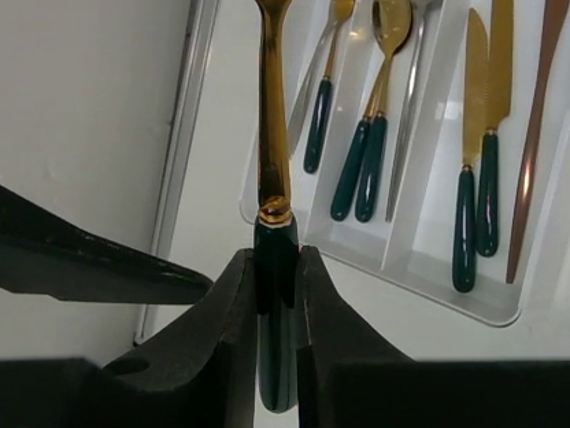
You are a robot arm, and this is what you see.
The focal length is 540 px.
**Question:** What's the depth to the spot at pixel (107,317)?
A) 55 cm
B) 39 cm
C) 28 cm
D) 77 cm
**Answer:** D)

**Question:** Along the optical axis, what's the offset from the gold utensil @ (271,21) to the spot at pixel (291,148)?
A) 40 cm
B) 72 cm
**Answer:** A)

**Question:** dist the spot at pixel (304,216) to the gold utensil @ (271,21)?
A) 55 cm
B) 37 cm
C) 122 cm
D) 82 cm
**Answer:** B)

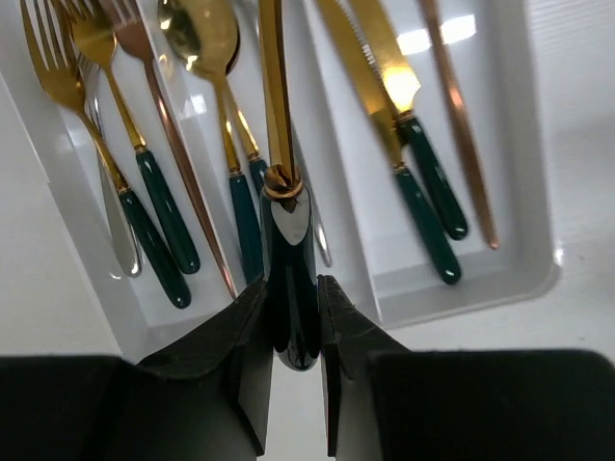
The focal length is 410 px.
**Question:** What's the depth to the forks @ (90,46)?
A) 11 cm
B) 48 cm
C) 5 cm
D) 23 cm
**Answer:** D)

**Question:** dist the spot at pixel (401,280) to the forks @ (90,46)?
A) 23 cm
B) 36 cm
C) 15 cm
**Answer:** A)

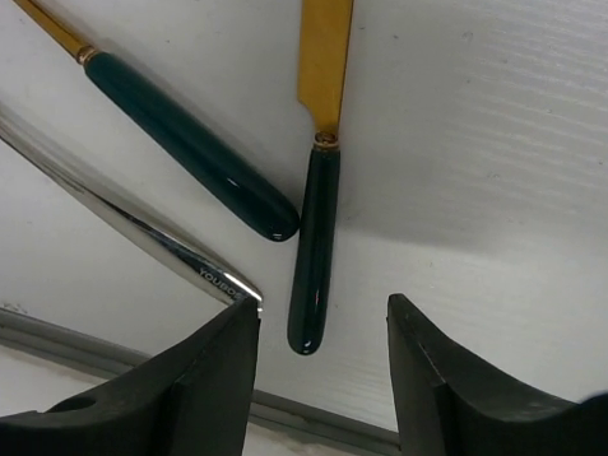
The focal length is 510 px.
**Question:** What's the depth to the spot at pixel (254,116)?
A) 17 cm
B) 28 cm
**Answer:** A)

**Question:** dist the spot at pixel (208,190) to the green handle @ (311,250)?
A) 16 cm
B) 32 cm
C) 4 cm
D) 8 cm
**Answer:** C)

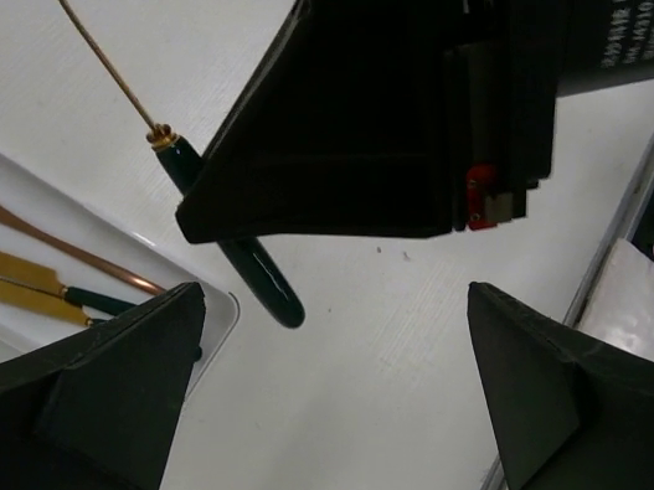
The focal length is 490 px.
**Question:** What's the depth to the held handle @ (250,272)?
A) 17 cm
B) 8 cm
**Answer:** A)

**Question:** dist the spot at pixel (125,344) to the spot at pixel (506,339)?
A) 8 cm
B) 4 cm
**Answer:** A)

